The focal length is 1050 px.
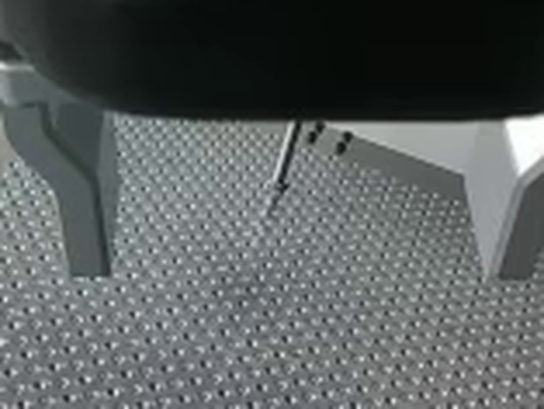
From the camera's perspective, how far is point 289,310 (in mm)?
765

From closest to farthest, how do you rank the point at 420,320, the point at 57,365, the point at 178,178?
1. the point at 57,365
2. the point at 420,320
3. the point at 178,178

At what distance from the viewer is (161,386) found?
659 mm

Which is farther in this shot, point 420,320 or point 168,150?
point 168,150

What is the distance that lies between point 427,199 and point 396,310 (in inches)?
7.81

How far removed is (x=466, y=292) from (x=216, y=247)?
205 millimetres

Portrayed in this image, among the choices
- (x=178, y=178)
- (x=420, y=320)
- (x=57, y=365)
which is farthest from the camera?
(x=178, y=178)

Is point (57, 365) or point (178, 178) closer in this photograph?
point (57, 365)

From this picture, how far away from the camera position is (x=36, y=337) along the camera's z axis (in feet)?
2.183

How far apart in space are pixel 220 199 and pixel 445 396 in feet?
0.845

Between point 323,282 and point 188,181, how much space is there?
156mm

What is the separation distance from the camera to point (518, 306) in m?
0.855

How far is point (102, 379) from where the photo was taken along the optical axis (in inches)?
25.52

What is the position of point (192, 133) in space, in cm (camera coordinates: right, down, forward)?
(-7.3, -6.5, 96.4)

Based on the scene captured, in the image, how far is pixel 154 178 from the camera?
2.875ft

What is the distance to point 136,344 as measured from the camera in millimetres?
686

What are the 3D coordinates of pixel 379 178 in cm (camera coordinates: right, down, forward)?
(10.0, -2.4, 98.6)

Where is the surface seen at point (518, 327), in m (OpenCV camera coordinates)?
(0.190, 0.095, 0.828)

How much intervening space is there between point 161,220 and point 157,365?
0.176 meters

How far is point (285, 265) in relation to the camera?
816 millimetres

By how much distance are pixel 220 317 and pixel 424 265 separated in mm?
212

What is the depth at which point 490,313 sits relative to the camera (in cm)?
83.4
